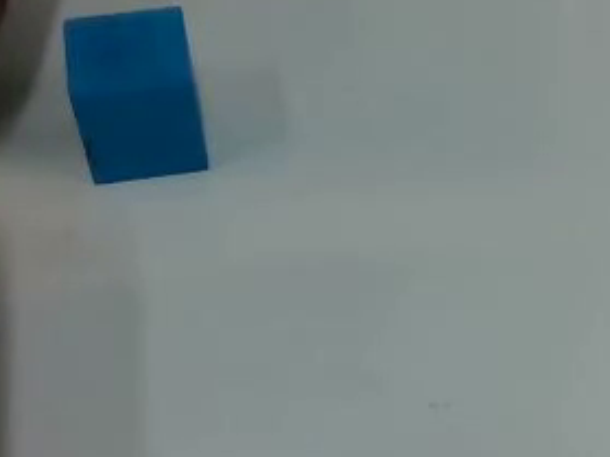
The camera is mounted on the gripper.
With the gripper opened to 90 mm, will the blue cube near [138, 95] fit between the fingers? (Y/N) Y
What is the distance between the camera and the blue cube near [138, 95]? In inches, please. Close to 21 in.
